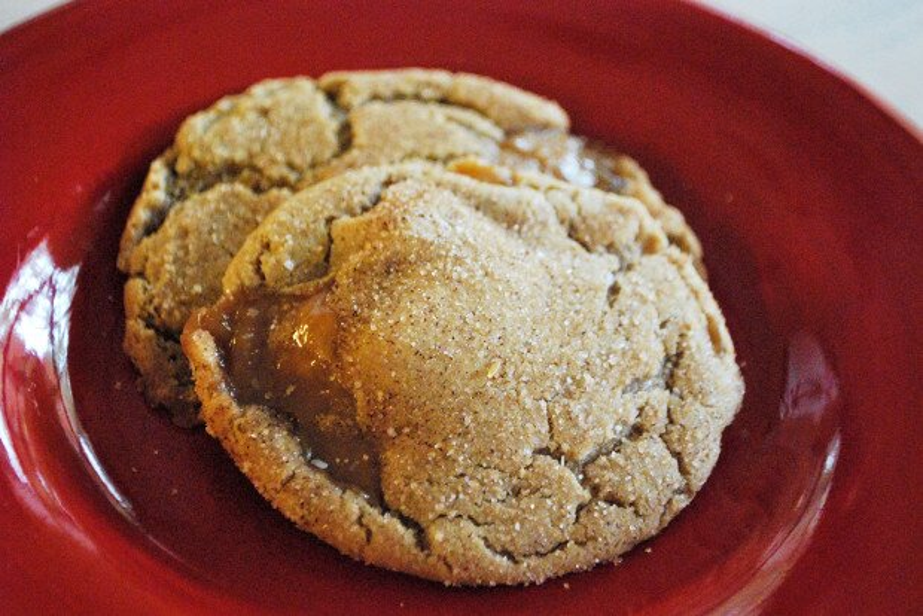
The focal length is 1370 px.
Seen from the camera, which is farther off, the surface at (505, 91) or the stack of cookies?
the surface at (505, 91)

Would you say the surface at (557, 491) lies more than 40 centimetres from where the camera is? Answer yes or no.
no

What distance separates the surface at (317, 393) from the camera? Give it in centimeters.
19.4 centimetres

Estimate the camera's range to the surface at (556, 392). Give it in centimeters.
19.5 centimetres

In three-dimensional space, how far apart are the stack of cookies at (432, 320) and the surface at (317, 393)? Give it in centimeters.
1.9 centimetres

